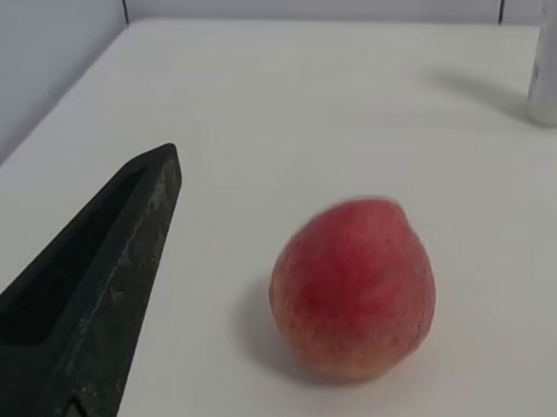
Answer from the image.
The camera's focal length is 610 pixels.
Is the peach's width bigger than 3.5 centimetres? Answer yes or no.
yes
